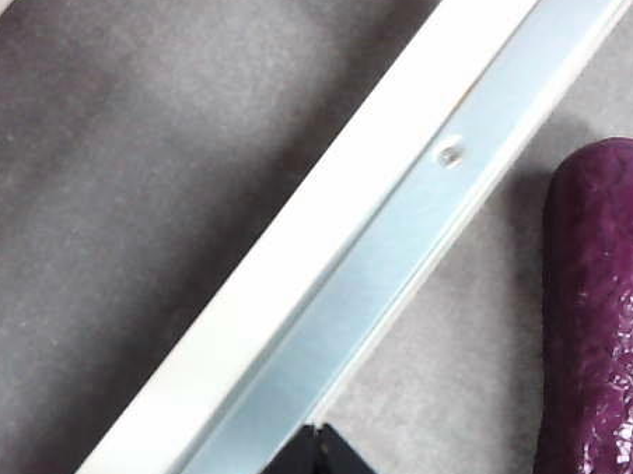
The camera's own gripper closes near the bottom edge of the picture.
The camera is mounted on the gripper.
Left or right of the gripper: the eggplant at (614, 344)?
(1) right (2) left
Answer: 1
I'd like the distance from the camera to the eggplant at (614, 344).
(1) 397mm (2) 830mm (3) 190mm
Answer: 3
